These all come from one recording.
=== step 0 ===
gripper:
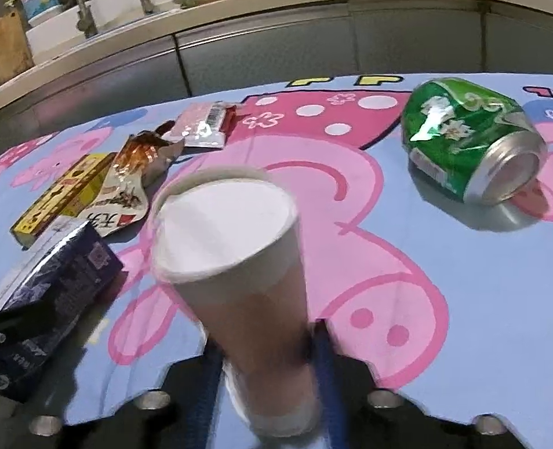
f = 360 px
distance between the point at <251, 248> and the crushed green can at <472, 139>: 6.3 in
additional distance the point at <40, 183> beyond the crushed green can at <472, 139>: 8.2 in
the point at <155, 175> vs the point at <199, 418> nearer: The point at <199, 418>
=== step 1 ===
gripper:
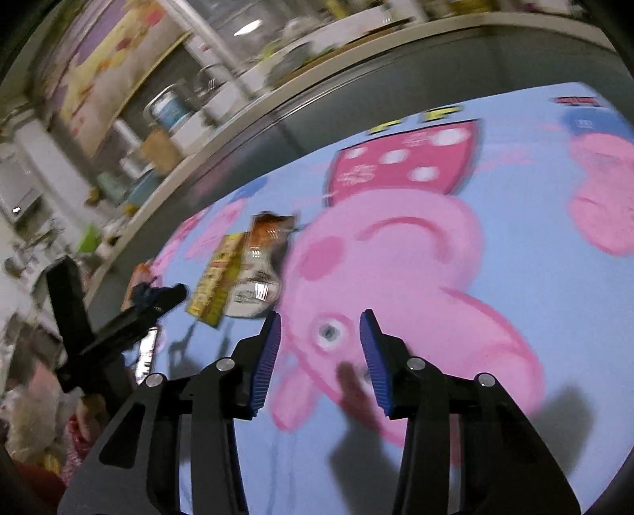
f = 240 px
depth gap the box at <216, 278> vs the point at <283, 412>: 4.5 in
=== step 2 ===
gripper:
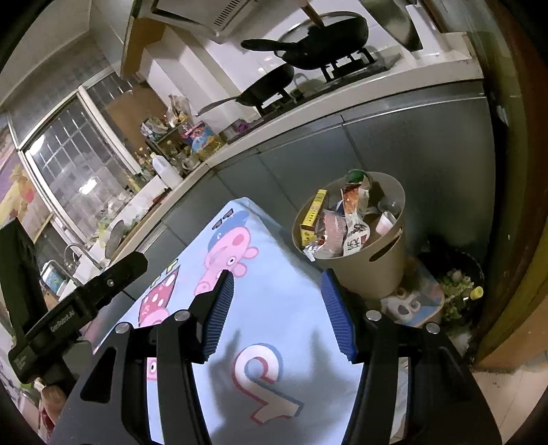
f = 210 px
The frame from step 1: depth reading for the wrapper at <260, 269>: 9.5 in
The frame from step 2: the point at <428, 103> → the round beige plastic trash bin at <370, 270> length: 13.8 in
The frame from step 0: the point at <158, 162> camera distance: 11.9 in
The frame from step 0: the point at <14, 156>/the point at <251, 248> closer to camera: The point at <251, 248>
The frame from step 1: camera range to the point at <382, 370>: 2.9 in
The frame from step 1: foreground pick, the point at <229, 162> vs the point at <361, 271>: The point at <361, 271>
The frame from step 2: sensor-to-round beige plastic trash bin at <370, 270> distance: 11.9 in
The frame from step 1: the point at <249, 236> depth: 10.8 in
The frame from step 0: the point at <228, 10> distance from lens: 25.2 in
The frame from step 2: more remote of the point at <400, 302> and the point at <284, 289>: The point at <400, 302>
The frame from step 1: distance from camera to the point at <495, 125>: 7.3 in
